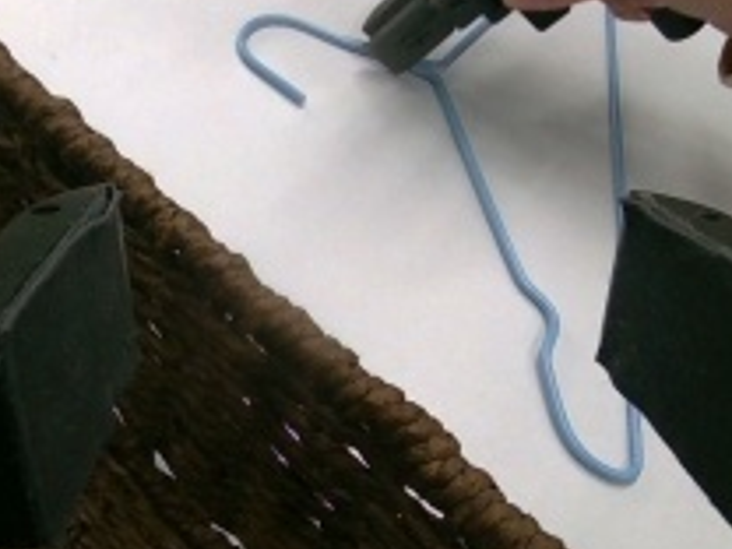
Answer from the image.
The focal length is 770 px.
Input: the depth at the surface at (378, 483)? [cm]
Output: It's 14.1 centimetres away.
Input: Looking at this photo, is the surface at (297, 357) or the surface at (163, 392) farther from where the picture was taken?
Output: The surface at (163, 392) is more distant.
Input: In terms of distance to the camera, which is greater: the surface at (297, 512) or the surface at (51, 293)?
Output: Looks like the surface at (297, 512).
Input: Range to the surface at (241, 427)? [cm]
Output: About 16.8 centimetres.
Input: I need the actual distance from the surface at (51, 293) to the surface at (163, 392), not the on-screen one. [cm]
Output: They're about 10.9 centimetres apart.
